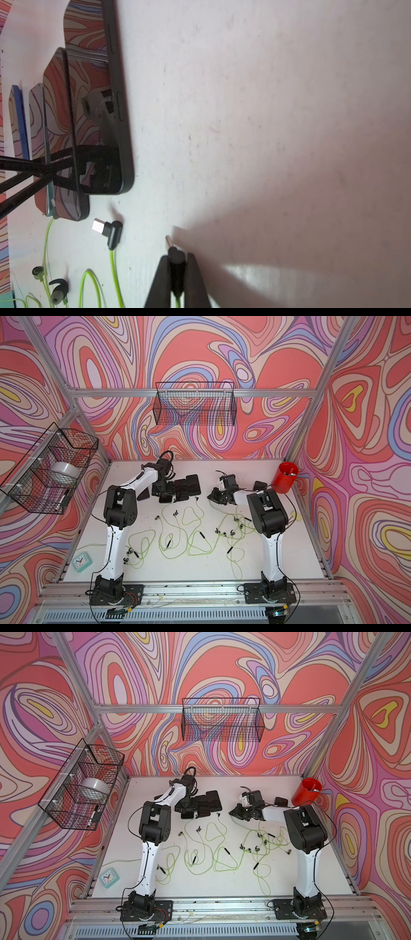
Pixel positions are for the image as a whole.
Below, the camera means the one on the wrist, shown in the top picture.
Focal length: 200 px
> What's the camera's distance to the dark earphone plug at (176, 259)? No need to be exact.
about 92 millimetres
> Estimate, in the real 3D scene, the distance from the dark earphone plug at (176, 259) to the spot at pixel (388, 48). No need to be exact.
about 98 millimetres
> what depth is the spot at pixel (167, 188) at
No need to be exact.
about 107 millimetres
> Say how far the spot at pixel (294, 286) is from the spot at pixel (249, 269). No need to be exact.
about 16 millimetres
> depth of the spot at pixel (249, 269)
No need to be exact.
about 84 millimetres
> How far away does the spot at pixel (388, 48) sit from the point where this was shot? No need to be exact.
about 58 millimetres
